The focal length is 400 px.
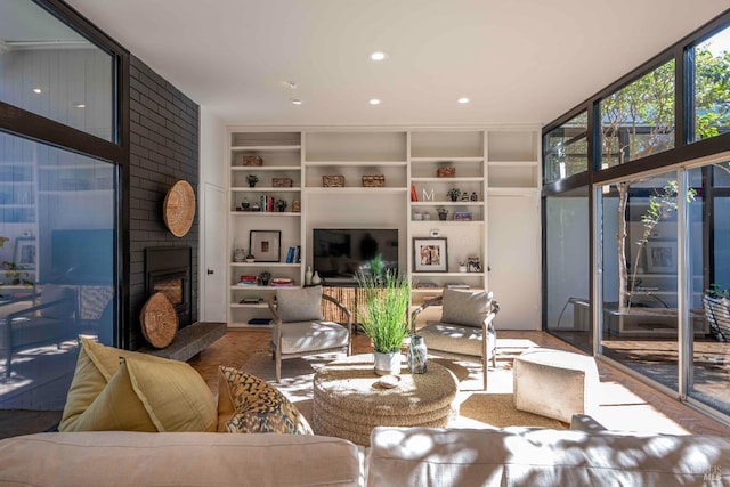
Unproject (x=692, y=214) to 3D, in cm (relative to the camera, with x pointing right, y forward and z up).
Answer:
(260, 318, 23)

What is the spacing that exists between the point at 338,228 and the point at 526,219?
2731mm

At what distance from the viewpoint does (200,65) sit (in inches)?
149

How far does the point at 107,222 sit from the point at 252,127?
293 centimetres

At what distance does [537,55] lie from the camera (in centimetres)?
351

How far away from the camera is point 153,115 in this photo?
3.95m

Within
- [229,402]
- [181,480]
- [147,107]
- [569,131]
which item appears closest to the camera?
[181,480]

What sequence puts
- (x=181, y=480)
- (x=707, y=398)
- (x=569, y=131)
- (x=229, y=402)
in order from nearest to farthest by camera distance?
1. (x=181, y=480)
2. (x=229, y=402)
3. (x=707, y=398)
4. (x=569, y=131)

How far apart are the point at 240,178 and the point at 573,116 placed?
15.1ft

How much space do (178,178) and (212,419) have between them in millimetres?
3849

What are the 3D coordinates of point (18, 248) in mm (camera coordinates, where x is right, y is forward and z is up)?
(-2116, 2451, -28)

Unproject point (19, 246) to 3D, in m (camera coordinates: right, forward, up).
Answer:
(-2.12, 2.46, -0.02)

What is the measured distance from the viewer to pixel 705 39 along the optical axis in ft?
10.1

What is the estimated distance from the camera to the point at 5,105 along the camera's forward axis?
2.29 m

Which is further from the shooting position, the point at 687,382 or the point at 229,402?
the point at 687,382

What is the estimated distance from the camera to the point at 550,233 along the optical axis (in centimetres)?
559

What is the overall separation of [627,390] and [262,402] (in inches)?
139

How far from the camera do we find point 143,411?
1081mm

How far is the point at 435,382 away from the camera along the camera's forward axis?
255cm

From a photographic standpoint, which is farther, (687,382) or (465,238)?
(465,238)

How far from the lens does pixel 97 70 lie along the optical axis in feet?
10.6

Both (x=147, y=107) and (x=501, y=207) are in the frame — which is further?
(x=501, y=207)

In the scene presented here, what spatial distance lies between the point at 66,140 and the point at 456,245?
185 inches
